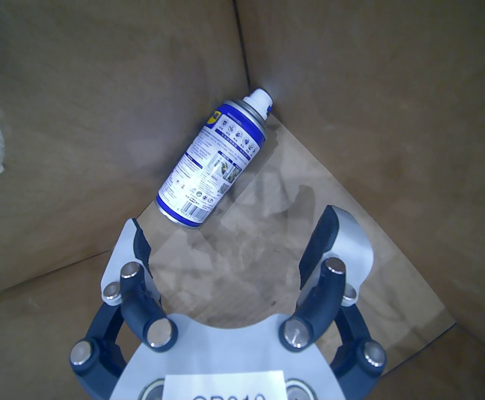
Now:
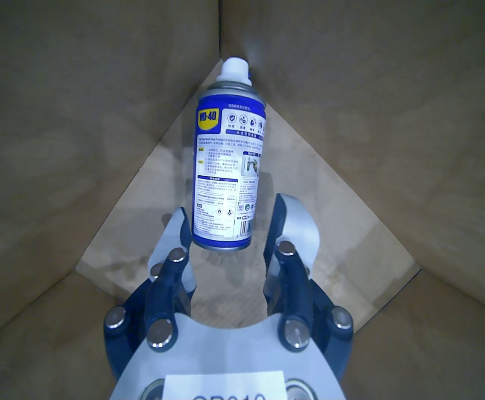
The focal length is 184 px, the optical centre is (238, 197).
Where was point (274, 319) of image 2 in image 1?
on the gripper
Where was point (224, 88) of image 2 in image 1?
moved
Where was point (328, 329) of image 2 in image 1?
on the gripper
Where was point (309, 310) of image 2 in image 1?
on the gripper
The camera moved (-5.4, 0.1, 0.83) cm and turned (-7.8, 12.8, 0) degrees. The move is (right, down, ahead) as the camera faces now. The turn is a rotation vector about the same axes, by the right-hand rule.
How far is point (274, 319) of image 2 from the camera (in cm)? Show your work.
In image 1: it moves with the camera, so can't triangulate
Depth by eye ~ 6.3 cm
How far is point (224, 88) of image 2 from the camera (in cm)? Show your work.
In image 1: it moved, so can't triangulate
Depth by eye ~ 10.6 cm
